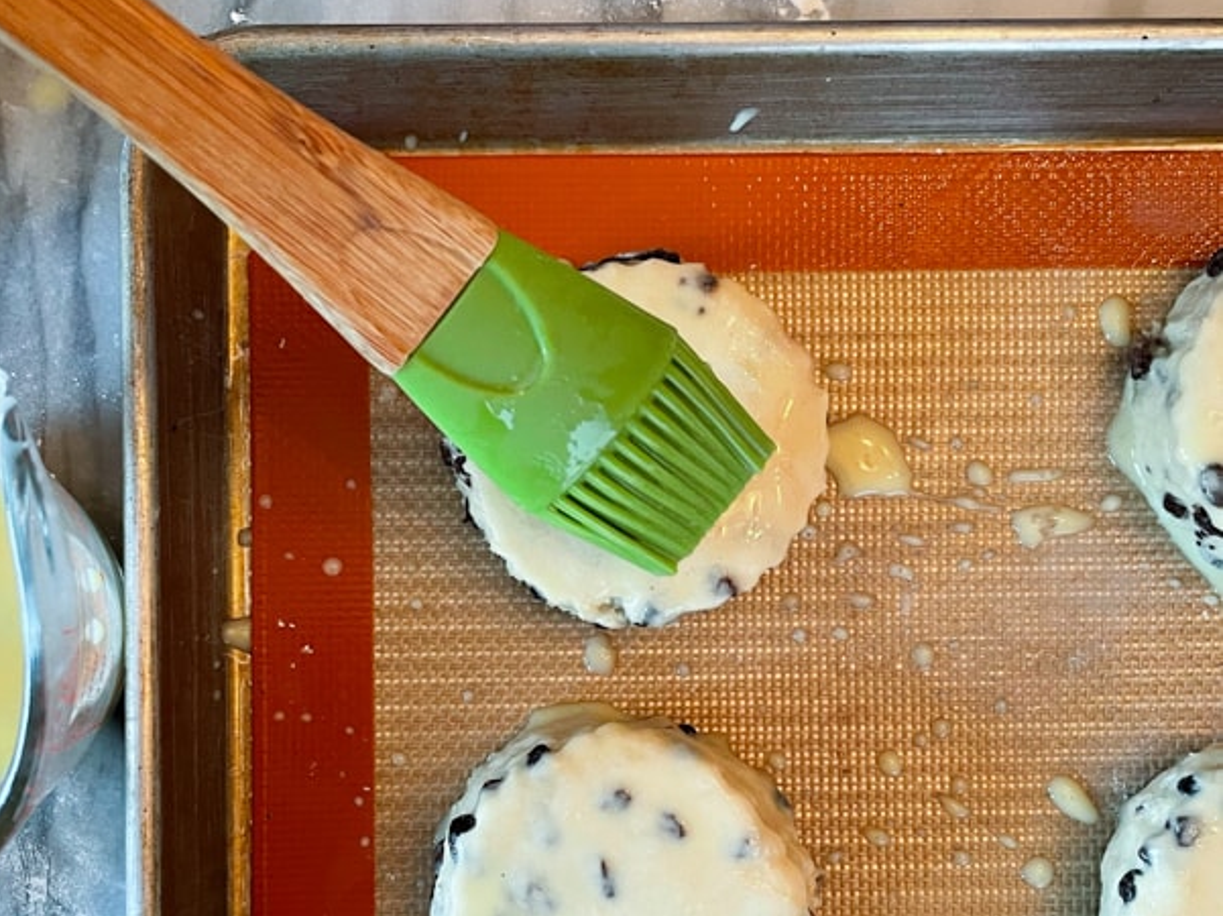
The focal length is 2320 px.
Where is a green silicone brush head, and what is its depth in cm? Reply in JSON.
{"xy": [585, 410], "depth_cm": 41.7}
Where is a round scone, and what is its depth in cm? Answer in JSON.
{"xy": [621, 906], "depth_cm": 44.5}
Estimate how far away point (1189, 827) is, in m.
0.450
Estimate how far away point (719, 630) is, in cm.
47.0
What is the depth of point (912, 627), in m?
0.472
